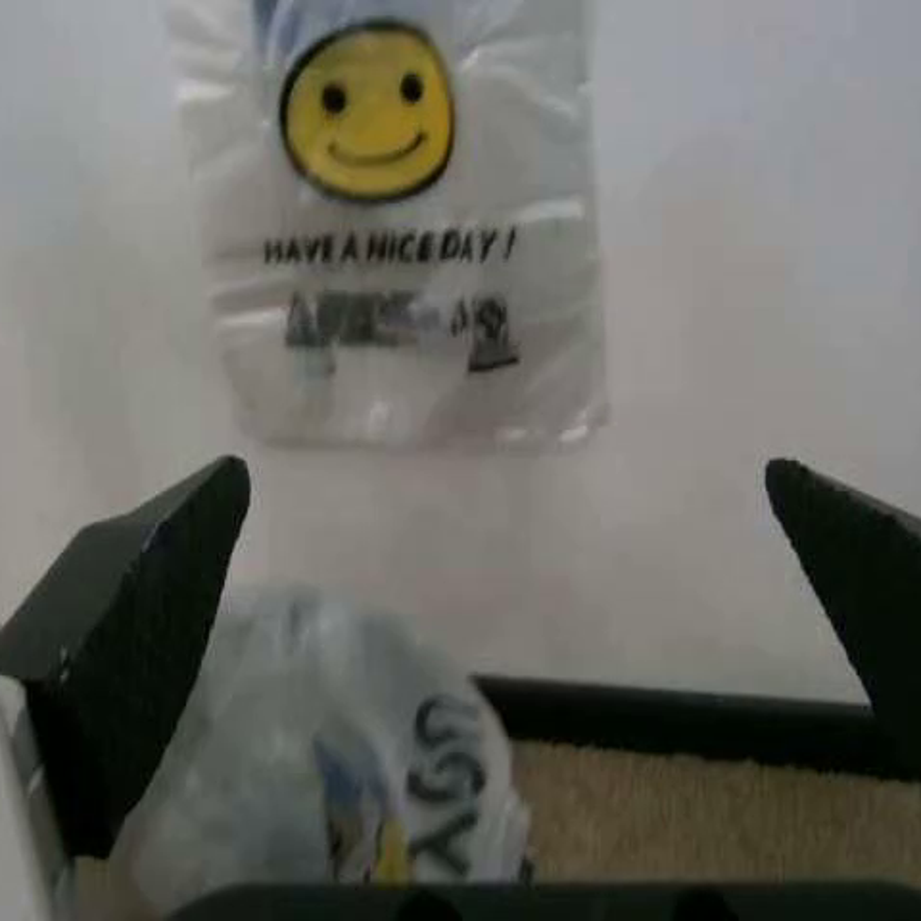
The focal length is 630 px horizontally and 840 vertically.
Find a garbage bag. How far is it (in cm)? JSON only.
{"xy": [401, 252], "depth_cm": 44.7}
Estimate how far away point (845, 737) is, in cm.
49.5
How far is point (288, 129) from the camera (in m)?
0.43
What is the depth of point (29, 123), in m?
0.49
